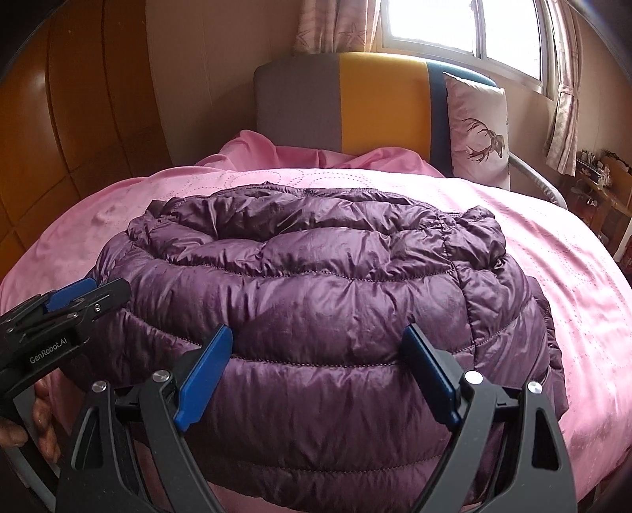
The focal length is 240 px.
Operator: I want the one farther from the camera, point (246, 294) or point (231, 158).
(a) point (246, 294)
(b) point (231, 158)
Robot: b
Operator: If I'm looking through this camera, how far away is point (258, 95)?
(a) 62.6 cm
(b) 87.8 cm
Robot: b
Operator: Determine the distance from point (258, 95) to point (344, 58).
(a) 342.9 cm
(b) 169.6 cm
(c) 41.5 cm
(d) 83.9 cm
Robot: c
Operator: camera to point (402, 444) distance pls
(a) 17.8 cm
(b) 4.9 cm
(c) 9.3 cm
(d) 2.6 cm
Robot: c
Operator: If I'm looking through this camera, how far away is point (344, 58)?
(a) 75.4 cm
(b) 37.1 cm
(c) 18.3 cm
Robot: a
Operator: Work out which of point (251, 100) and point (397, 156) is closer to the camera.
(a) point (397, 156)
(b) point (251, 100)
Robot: a
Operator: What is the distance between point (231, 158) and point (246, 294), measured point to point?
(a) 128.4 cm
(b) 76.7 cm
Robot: b
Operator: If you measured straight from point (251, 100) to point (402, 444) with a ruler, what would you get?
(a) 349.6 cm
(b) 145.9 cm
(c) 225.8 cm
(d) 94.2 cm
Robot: b
